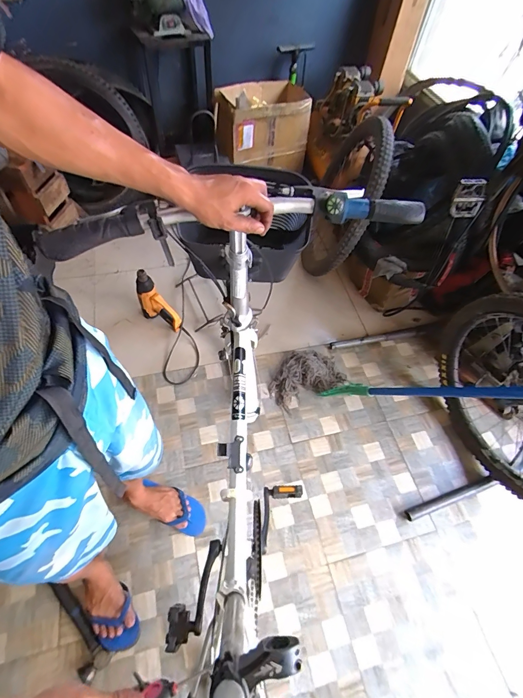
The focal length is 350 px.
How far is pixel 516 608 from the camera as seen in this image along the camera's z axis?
3.561ft

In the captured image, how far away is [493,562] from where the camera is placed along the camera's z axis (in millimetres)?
1146

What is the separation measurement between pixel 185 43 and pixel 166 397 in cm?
146.3

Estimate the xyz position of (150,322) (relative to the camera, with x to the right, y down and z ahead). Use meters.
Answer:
(-0.485, -0.117, 1.532)

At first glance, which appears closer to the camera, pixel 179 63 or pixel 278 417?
pixel 278 417

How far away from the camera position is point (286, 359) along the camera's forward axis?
1454 mm

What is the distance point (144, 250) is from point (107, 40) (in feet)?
2.680

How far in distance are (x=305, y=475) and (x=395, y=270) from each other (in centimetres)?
85.5

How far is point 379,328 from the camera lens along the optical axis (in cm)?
159.6

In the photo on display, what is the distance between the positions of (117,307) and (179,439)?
669 millimetres

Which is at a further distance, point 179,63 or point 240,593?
point 179,63

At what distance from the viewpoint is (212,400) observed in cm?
136.4

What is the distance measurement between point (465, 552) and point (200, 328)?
1259 mm

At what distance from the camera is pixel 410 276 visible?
139.6 centimetres

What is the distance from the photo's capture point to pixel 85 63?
1428mm

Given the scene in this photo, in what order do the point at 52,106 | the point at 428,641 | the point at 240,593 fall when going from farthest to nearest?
1. the point at 428,641
2. the point at 240,593
3. the point at 52,106

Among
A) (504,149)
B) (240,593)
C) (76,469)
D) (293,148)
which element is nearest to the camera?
(76,469)

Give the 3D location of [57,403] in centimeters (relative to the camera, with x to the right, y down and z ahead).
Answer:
(-22.8, 6.1, 39.0)

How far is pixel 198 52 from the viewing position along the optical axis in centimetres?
151.0

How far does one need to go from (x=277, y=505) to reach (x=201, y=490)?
26.3 cm

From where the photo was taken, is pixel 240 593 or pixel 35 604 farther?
pixel 35 604

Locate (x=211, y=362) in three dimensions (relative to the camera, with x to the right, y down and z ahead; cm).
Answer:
(-20.7, 5.8, 144.1)

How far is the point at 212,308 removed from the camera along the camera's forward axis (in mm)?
1578
